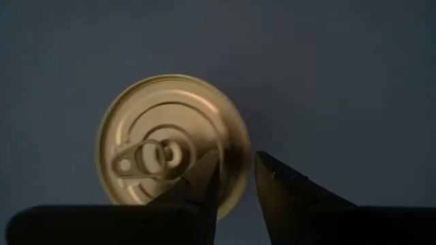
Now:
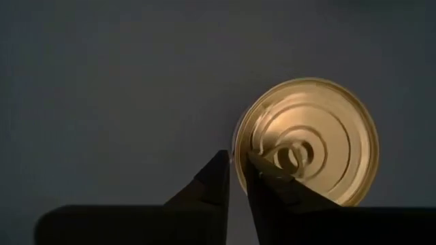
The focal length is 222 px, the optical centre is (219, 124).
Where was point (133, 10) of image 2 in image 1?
[79, 46]
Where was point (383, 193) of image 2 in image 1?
[403, 136]
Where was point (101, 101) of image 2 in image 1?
[79, 134]
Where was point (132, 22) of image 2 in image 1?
[81, 57]
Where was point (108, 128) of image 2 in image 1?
[91, 156]
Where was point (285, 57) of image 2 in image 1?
[226, 28]
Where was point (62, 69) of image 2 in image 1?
[42, 118]
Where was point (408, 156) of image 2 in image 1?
[421, 80]
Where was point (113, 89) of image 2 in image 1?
[84, 120]
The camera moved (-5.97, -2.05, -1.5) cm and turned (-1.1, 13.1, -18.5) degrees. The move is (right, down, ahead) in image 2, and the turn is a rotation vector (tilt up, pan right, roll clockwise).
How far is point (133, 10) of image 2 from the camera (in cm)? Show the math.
Match in image 1: (79, 46)
Lens distortion: small
With the camera's turn undone = (79, 46) rotated by (1.1, -13.1, 18.5) degrees = (36, -31)
Disparity in x = 36 - 133 = -97 px
Pixels from centre = 36 - 219 = -183 px
Depth = (focal length · move right - pixels from centre · move ahead) / disparity = (222 · (-5.97) - (-183) · (-1.5)) / (-97) = (-1325.34 - 274.5) / (-97) = -1599.84 / (-97) = 16.5 cm
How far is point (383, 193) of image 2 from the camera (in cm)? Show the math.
Match in image 1: (403, 136)
Lens distortion: small
With the camera's turn undone = (403, 136) rotated by (1.1, -13.1, 18.5) degrees = (320, 173)
Disparity in x = 320 - 383 = -63 px
Pixels from centre = 320 - 219 = 101 px
Depth = (focal length · move right - pixels from centre · move ahead) / disparity = (222 · (-5.97) - 101 · (-1.5)) / (-63) = (-1325.34 - (-151.5)) / (-63) = -1173.84 / (-63) = 18.6 cm
